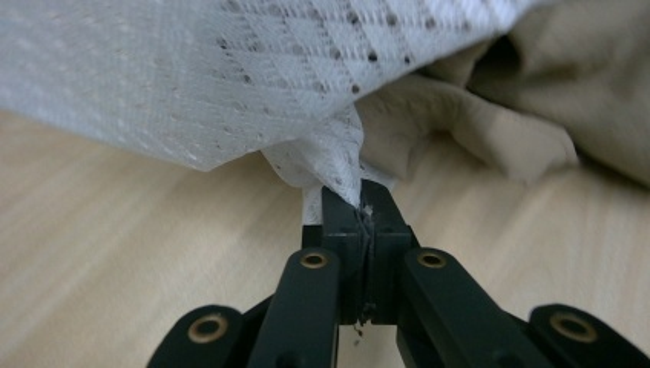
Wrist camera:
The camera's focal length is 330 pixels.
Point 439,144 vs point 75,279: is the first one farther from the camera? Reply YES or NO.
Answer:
YES
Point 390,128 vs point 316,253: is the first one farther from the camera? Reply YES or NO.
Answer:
YES
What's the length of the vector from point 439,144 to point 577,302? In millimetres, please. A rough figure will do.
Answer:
Approx. 76 millimetres
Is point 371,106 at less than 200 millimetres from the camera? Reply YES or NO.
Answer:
YES
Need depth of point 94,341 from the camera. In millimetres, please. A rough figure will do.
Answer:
Approx. 104 millimetres
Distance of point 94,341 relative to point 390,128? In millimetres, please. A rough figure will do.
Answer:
Approx. 120 millimetres
